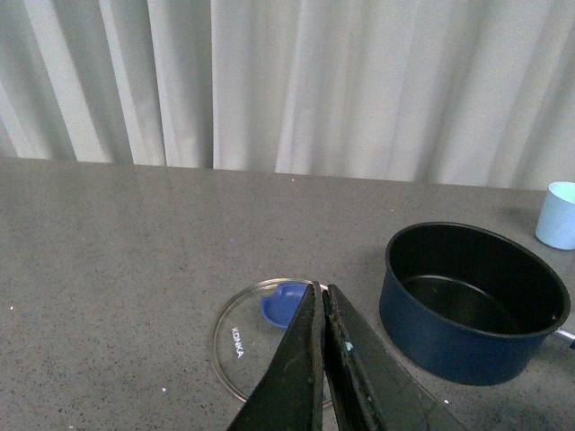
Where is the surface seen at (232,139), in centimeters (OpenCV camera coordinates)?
(-10.7, -15.9, 70.2)

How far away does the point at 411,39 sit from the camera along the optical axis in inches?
22.47

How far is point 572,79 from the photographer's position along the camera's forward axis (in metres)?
0.597

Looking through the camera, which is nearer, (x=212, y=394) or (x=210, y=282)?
(x=212, y=394)

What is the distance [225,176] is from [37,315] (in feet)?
1.351

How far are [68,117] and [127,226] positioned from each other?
0.319m

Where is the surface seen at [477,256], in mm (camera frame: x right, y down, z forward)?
(230, 43, 430)

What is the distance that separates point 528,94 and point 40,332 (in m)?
0.800

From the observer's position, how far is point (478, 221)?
1.951 ft

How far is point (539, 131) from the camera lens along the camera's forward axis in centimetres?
66.6

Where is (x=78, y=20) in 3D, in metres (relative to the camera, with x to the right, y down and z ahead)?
(-0.365, -0.352, 0.622)

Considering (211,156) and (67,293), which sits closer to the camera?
(67,293)

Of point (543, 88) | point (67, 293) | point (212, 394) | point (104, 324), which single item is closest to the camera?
point (212, 394)

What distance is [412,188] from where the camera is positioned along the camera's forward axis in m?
0.695

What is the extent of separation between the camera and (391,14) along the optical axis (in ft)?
1.820

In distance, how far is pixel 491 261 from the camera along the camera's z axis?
0.420 metres

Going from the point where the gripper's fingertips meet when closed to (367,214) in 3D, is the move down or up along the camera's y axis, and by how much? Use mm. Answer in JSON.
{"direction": "up", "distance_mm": 32}

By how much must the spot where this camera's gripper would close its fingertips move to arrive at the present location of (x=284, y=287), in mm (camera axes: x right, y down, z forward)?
(-11, 49, 273)

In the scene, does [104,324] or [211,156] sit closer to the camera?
[104,324]

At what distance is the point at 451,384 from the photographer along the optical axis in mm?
344

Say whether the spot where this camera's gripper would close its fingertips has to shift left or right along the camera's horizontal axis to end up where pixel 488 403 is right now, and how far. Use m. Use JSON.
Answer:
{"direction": "right", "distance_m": 0.178}

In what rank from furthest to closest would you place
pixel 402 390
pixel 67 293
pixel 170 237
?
1. pixel 170 237
2. pixel 67 293
3. pixel 402 390

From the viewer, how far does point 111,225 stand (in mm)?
568

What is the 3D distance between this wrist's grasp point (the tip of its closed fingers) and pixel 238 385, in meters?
0.274

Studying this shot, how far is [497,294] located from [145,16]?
0.681m

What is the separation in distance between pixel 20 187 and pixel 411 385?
0.819 meters

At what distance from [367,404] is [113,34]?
69.8cm
